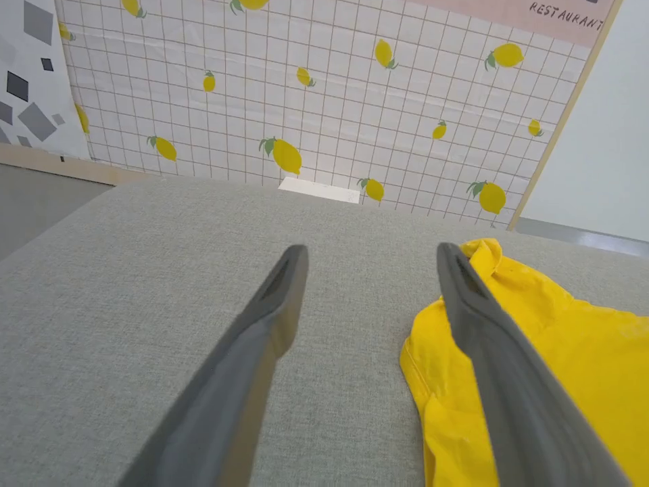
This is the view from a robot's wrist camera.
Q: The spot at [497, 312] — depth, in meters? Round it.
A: 0.08
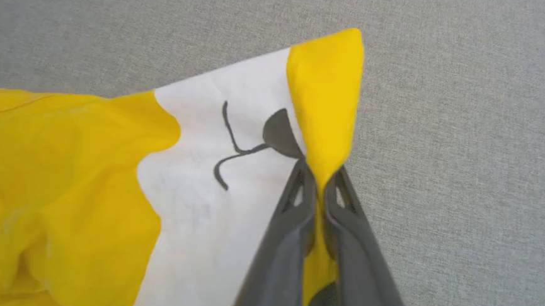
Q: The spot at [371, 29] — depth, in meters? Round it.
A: 0.21
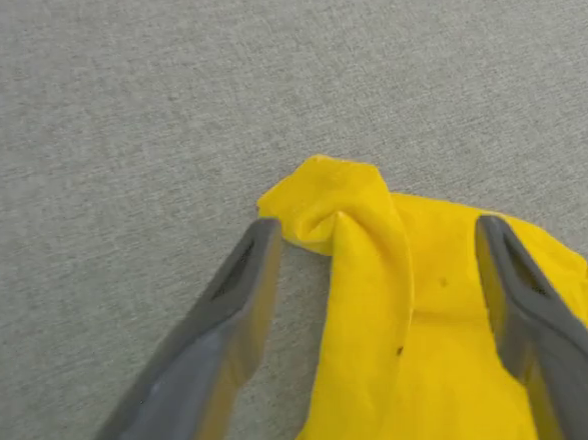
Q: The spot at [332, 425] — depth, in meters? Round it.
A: 0.15
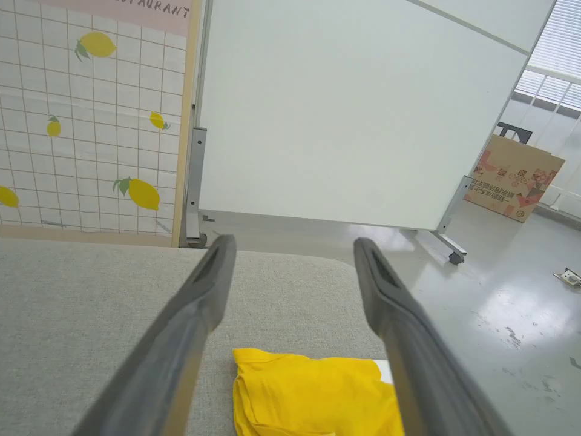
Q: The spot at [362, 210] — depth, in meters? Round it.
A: 1.27
